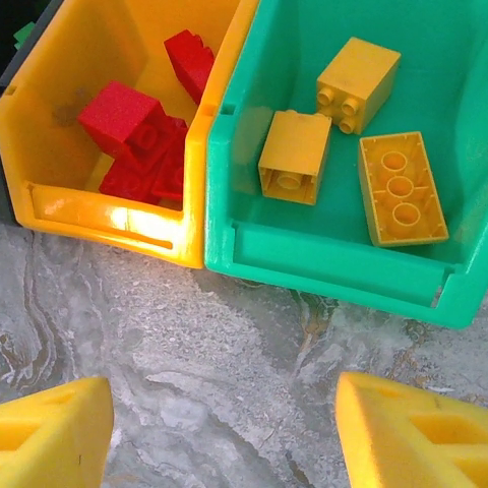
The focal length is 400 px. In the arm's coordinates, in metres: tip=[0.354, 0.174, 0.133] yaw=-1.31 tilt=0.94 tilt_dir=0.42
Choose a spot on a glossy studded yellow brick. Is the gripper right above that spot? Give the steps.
Glossy studded yellow brick: pixel (355, 85)
Where the gripper would land: (276, 422)
Error right in the picture ≈ 0.062 m
Error up in the picture ≈ 0.168 m
Picture right, in the arm's axes = (cos(yaw), sin(yaw)) = (cos(-1.31), sin(-1.31)) = (0.258, -0.966)
Picture up, in the arm's axes = (-sin(yaw), cos(yaw)) = (0.966, 0.258)
Move = error right × picture right + error up × picture up = 0.062 × (0.258, -0.966) + 0.168 × (0.966, 0.258) = (0.178, -0.017) m
New position = tip + move = (0.354, 0.174) + (0.178, -0.017) = (0.532, 0.157) m
Length of the move = √(0.178² + (-0.017)²) = 0.179 m
Lined up (within 0.02 m)? 0.179 ≥ 0.02, so no
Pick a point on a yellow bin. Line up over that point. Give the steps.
Yellow bin: pixel (95, 43)
Where the gripper would land: (276, 422)
Error right in the picture ≈ -0.091 m
Error up in the picture ≈ 0.222 m
Picture right, in the arm's axes = (cos(yaw), sin(yaw)) = (cos(-1.31), sin(-1.31)) = (0.258, -0.966)
Picture up, in the arm's axes = (-sin(yaw), cos(yaw)) = (0.966, 0.258)
Move = error right × picture right + error up × picture up = -0.091 × (0.258, -0.966) + 0.222 × (0.966, 0.258) = (0.191, 0.145) m
New position = tip + move = (0.354, 0.174) + (0.191, 0.145) = (0.545, 0.319) m
Length of the move = √(0.191² + 0.145²) = 0.240 m
Lined up already (within 0.02 m)? 0.240 ≥ 0.02, so no
